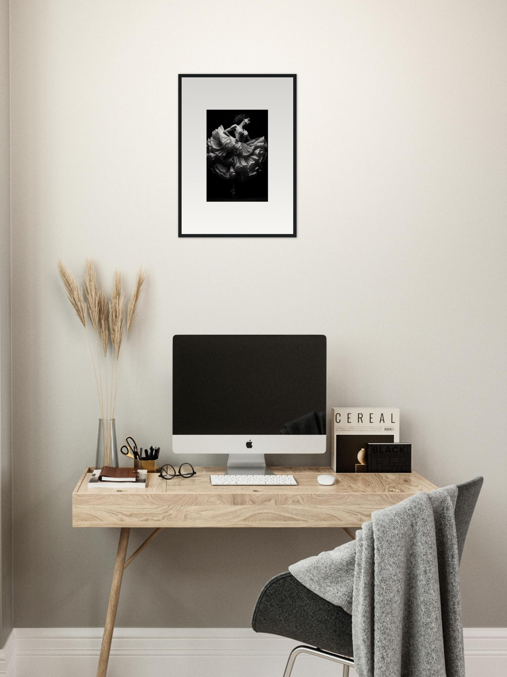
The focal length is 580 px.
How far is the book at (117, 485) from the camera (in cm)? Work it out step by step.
Edge pixels: (88, 479), (146, 479)
Real size parallel to the image plane ≈ 19.3 cm
Size in the image = 146 − 88 = 58 px
Distance from the camera = focal length × real size ÷ size in the image = 580 × 19.3 ÷ 58 = 193.0 cm
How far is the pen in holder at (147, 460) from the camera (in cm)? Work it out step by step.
Edge pixels: (152, 445), (152, 472)
Real size parallel to the image plane ≈ 9.8 cm
Size in the image = 472 − 445 = 27 px
Distance from the camera = focal length × real size ÷ size in the image = 580 × 9.8 ÷ 27 = 210.5 cm
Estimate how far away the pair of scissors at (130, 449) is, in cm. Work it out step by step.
Edge pixels: (130, 436), (130, 457)
Real size parallel to the image plane ≈ 7.8 cm
Size in the image = 457 − 436 = 21 px
Distance from the camera = focal length × real size ÷ size in the image = 580 × 7.8 ÷ 21 = 215.4 cm
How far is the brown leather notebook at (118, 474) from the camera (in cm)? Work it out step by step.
Edge pixels: (99, 473), (139, 474)
Real size parallel to the image plane ≈ 13.4 cm
Size in the image = √((139 − 99)² + (474 − 473)²) = 40 px
Distance from the camera = focal length × real size ÷ size in the image = 580 × 13.4 ÷ 40 = 194.3 cm
